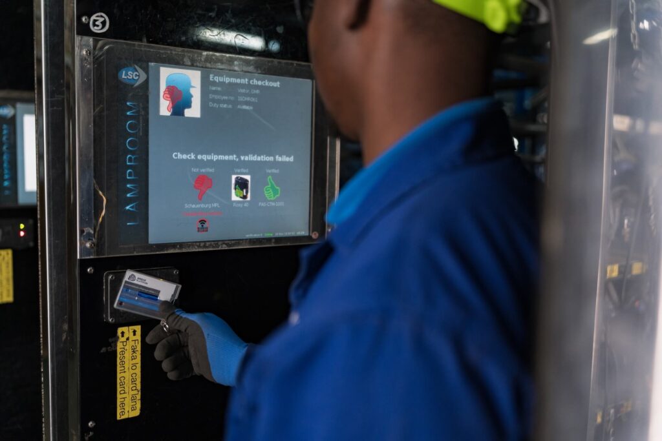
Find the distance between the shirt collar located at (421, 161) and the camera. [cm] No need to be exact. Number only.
81

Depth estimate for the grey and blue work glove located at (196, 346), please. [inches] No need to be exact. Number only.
51

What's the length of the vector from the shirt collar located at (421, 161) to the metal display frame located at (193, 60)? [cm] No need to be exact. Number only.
58

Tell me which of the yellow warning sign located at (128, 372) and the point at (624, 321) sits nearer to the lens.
point at (624, 321)

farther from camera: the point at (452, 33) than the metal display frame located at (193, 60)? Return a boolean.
false

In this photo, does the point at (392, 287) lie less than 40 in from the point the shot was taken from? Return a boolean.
true

